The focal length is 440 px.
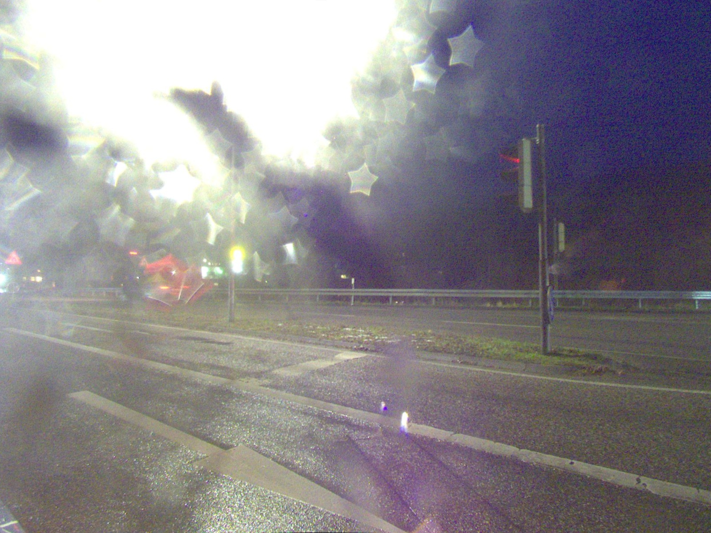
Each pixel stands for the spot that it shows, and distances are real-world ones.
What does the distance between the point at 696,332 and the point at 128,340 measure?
12683mm

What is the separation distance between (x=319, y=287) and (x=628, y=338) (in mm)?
18725

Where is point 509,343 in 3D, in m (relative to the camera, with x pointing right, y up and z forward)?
(2.65, -1.30, 7.92)

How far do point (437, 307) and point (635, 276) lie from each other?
33.2 feet

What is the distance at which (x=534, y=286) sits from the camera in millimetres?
21593

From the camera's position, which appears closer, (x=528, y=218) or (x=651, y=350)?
(x=528, y=218)

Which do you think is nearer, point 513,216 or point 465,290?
point 513,216

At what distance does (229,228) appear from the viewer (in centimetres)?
1223

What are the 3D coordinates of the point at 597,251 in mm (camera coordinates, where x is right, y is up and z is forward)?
(13134, 779, 25146)

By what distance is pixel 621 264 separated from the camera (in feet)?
78.6

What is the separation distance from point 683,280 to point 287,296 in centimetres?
2034

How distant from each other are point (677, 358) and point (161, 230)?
31.4 metres

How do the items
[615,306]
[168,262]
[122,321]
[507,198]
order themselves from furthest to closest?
[168,262] → [615,306] → [122,321] → [507,198]

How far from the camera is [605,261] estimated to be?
2548 centimetres

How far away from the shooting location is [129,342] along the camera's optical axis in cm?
926

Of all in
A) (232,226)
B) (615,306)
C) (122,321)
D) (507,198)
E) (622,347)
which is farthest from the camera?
(615,306)

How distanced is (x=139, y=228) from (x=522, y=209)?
29821mm

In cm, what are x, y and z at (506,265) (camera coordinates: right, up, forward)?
(795, 3, 2406)

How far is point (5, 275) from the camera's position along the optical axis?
24.1 m

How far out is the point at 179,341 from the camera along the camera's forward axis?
30.8 ft

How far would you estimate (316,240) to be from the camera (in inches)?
2142

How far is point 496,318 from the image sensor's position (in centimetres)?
1401

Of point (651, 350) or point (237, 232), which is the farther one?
point (237, 232)
